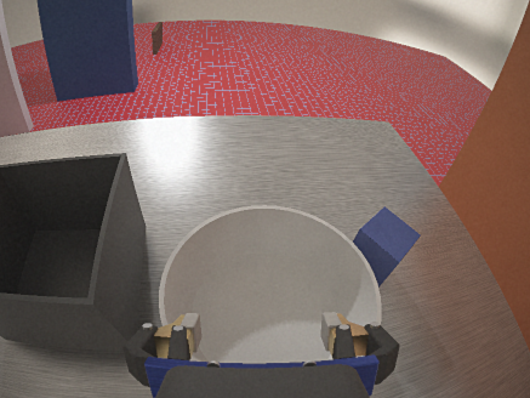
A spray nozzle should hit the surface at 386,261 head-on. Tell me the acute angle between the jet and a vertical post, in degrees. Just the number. 89
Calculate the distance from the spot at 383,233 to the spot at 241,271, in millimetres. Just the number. 119
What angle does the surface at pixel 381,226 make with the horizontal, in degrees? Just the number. 0
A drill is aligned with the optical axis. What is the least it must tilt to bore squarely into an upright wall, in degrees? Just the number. 46
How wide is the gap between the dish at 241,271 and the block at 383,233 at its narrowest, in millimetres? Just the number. 7
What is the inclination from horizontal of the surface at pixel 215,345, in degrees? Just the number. 0
